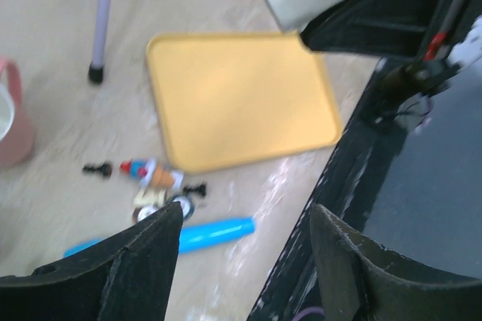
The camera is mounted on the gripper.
What's the remaining forward stroke to the pink mug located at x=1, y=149?
a: 6 centimeters b: 12 centimeters
b: 12 centimeters
Tell me whether the pink mug is left or right of the end effector.
a: right b: left
b: left
